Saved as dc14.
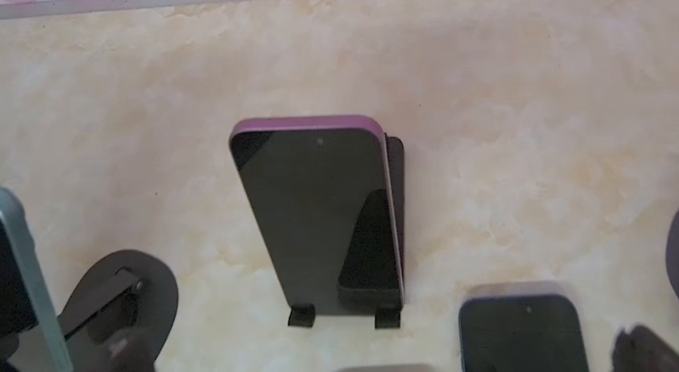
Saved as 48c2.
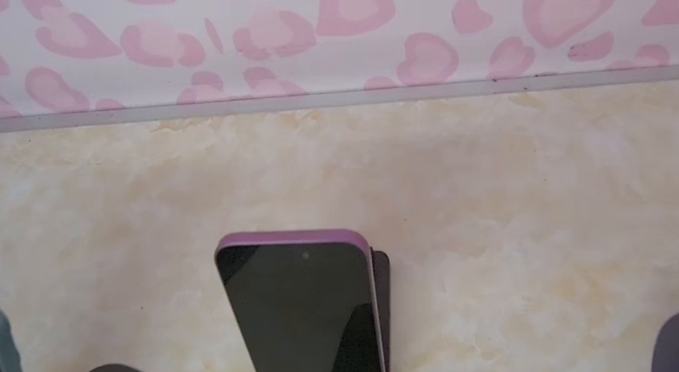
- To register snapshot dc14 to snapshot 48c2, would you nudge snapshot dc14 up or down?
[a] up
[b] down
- b
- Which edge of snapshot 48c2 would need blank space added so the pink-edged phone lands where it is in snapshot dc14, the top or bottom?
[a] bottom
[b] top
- a
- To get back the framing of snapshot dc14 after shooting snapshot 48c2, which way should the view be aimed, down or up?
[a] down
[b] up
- a
